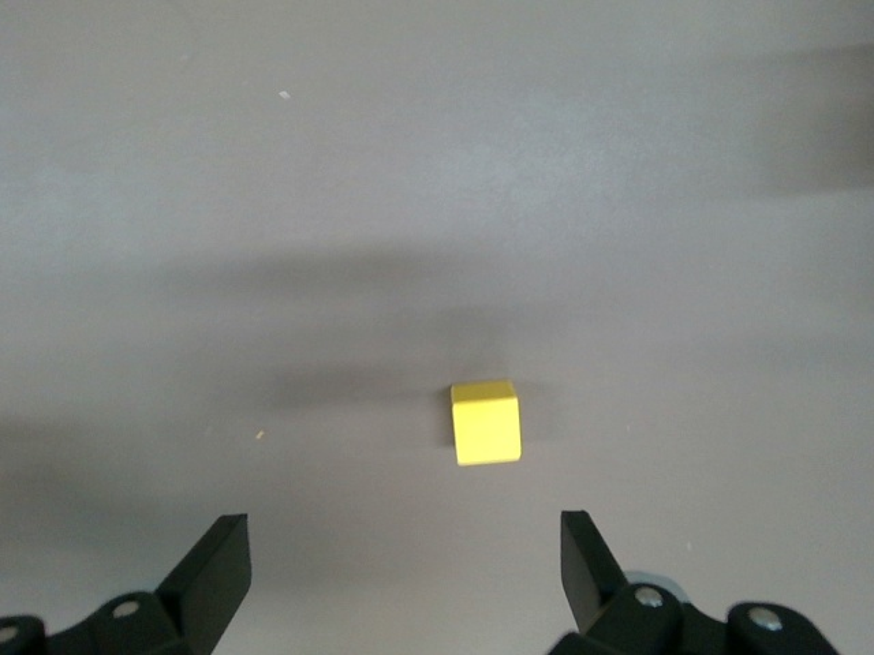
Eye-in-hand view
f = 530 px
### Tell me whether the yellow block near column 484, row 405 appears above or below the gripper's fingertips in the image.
Above.

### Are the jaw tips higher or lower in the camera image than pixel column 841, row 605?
Higher.

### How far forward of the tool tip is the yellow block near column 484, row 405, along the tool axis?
23.1 cm.

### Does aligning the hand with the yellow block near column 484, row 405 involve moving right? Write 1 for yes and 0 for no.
1

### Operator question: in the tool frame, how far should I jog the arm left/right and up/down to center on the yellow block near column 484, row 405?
4.6 cm right, then 2.4 cm down.

